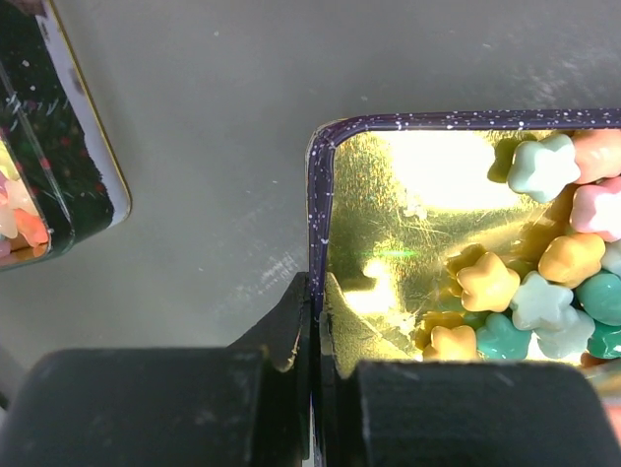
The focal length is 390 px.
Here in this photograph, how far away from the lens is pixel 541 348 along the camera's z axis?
0.167 m

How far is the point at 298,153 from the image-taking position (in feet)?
0.610

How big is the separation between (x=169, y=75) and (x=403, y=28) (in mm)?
110

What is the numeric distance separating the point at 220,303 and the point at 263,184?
0.242 feet

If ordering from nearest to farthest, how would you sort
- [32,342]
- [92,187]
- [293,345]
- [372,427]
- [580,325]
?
[372,427]
[293,345]
[580,325]
[92,187]
[32,342]

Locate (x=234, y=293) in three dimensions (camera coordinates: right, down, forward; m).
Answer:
(-0.042, 0.033, 0.214)

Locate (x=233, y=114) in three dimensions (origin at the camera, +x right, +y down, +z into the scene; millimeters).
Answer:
(-37, -57, 185)

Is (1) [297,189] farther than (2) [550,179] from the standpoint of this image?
Yes

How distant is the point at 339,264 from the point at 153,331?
134mm

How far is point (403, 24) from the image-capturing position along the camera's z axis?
0.163 m

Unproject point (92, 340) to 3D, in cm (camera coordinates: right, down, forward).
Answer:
(-13.5, 6.6, 23.7)

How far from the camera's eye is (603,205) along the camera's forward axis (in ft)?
0.465

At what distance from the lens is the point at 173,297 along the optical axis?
220 mm

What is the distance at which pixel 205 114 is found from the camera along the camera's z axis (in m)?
0.186

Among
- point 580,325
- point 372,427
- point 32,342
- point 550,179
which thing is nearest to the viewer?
point 372,427

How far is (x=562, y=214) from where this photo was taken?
0.505ft

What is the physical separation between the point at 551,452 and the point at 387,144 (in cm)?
12.5

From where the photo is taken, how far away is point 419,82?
0.169m

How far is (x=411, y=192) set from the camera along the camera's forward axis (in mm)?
150

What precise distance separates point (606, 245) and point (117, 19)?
236mm

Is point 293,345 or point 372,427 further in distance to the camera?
point 293,345

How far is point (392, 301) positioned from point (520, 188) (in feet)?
0.225

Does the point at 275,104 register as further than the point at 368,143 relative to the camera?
Yes
